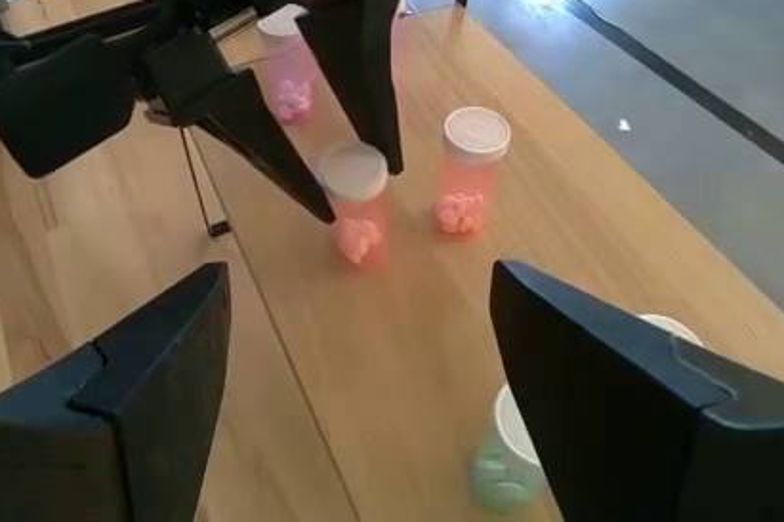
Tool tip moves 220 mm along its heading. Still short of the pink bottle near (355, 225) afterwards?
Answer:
No.
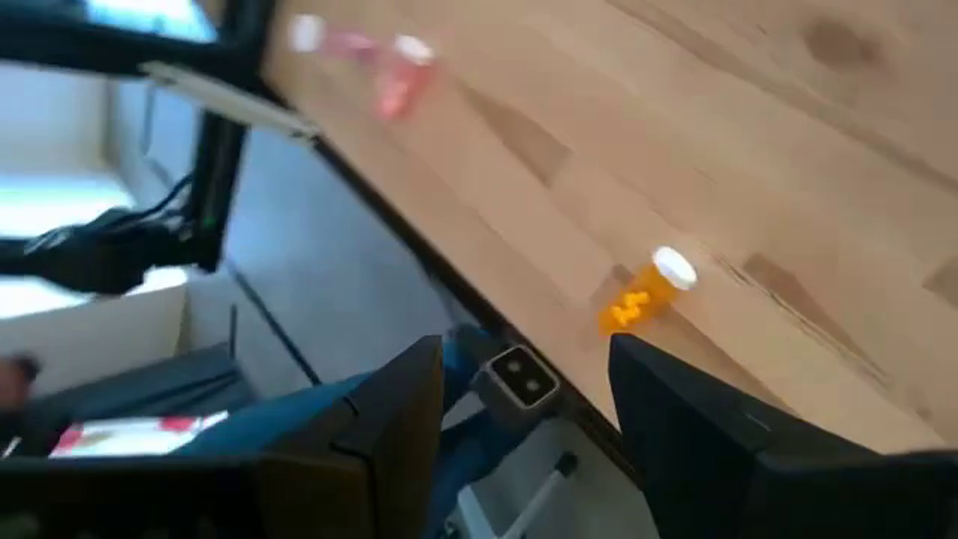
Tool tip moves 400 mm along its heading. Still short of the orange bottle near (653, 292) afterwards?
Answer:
No.
